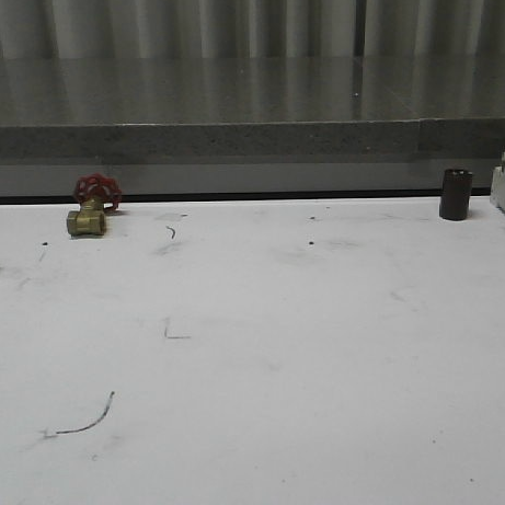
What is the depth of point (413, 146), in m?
0.625
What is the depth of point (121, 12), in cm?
126.3
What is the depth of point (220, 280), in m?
0.485
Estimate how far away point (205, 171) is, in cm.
65.6
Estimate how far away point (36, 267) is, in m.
0.511
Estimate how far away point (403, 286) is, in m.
0.466
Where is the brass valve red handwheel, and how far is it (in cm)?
(99, 196), 60.2 cm
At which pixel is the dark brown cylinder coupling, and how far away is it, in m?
(455, 196), 0.578 m
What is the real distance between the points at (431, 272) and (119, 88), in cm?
106.8
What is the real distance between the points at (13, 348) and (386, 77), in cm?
110.2
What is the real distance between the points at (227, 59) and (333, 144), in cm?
71.1
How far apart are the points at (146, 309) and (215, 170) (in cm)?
26.0
